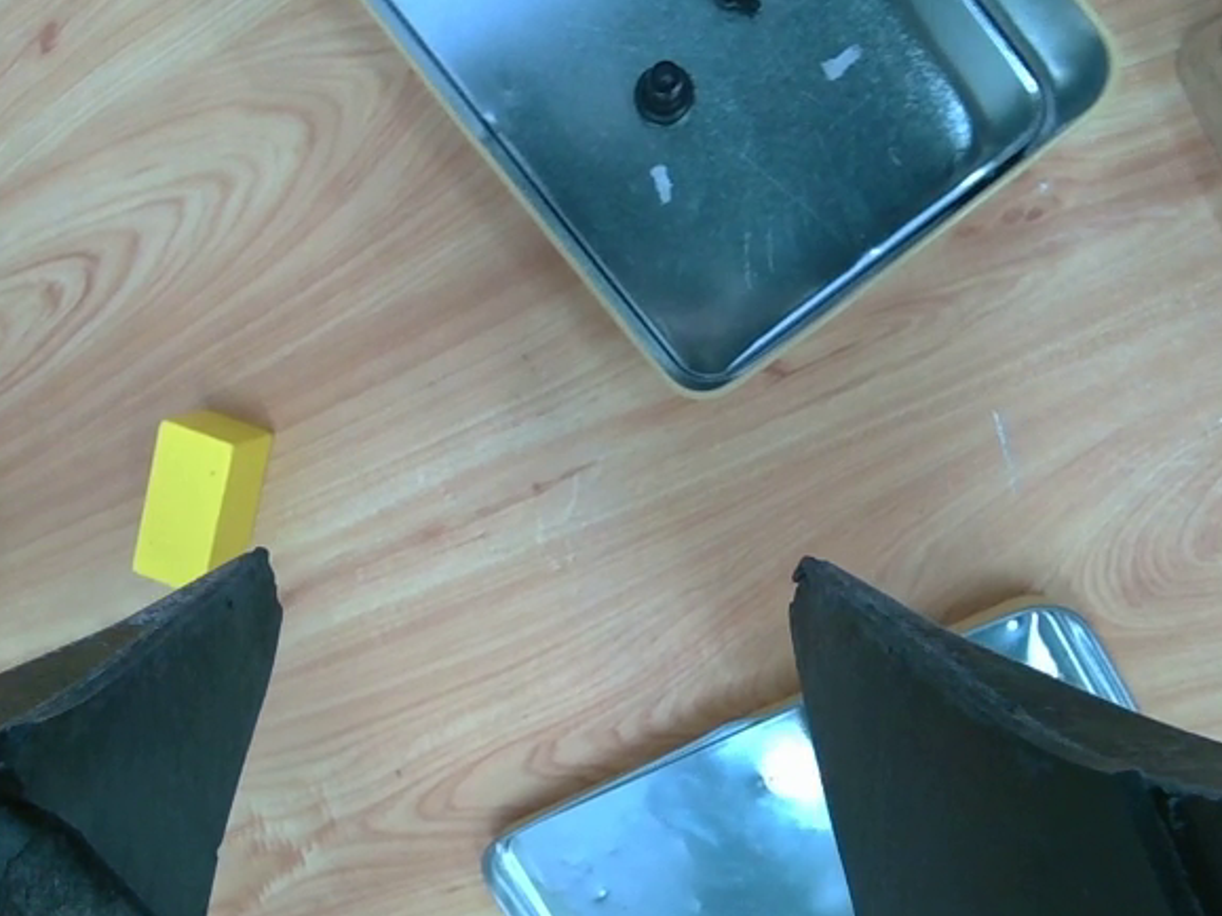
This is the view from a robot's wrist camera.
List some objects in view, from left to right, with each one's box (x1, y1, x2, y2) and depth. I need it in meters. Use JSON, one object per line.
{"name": "yellow block", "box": [133, 412, 272, 589], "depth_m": 0.268}
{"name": "black screw", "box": [635, 61, 694, 127], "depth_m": 0.231}

